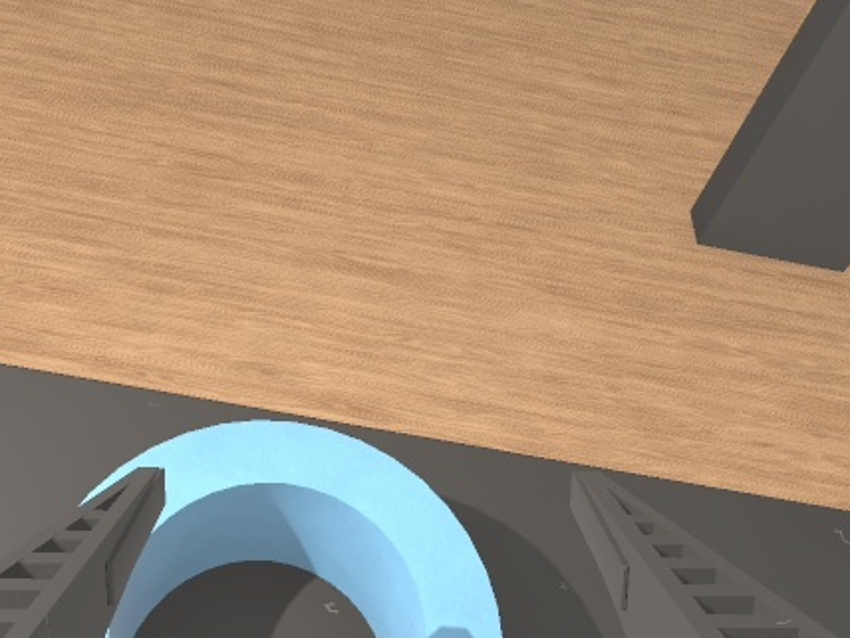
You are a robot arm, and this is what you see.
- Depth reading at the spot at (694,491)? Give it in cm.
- 32.4 centimeters or so.
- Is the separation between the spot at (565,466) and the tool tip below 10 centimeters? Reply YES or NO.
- NO
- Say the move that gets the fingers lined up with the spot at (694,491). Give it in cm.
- That's 11.5 centimeters to the right and 7.0 centimeters down.
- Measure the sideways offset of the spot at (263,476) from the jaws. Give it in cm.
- 2.9 centimeters to the left, roughly.
